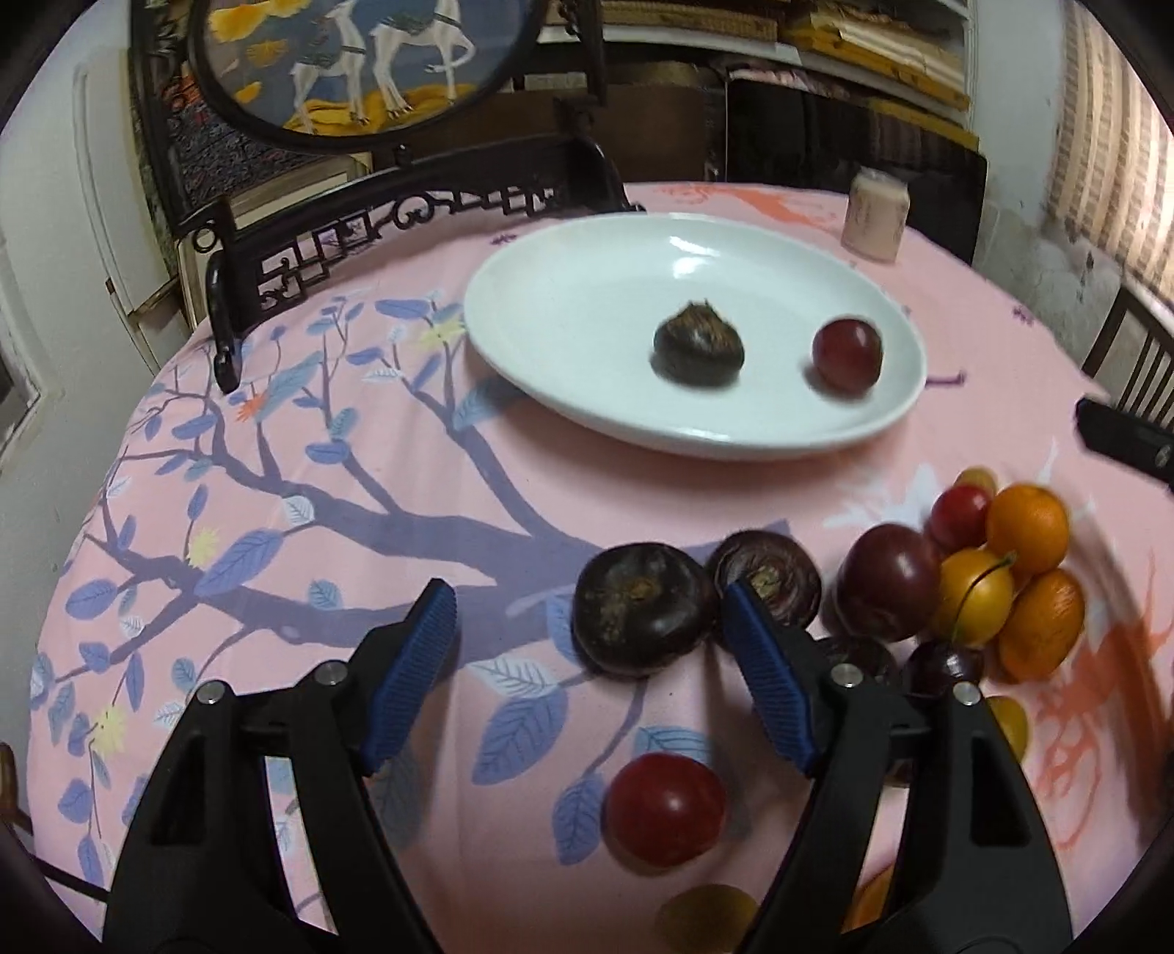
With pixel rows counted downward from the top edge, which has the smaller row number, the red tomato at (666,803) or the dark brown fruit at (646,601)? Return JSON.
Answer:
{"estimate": "the dark brown fruit"}
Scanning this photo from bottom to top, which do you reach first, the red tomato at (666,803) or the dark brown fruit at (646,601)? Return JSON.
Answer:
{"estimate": "the red tomato"}
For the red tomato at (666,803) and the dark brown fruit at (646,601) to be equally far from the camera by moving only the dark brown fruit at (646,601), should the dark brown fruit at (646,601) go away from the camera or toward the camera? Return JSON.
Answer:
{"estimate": "toward the camera"}
